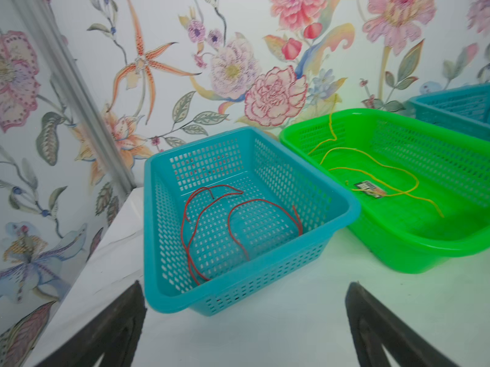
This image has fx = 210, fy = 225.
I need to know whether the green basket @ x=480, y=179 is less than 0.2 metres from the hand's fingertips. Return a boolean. false
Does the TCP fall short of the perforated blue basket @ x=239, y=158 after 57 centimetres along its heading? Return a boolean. false
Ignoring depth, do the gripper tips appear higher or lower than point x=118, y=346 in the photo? higher
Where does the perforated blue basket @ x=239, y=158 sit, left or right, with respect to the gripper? left
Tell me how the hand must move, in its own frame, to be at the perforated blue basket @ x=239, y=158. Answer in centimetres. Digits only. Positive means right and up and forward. (-1.6, -10.4, 42.5)
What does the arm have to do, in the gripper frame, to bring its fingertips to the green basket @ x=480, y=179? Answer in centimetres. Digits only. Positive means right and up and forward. (37.4, -6.0, 23.0)
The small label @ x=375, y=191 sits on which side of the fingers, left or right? right
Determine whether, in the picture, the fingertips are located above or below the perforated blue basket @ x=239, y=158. below
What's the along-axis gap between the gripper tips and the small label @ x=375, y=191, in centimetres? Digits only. 28.7
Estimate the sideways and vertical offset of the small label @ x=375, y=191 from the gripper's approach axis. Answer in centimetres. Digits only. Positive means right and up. (25.5, -11.5)
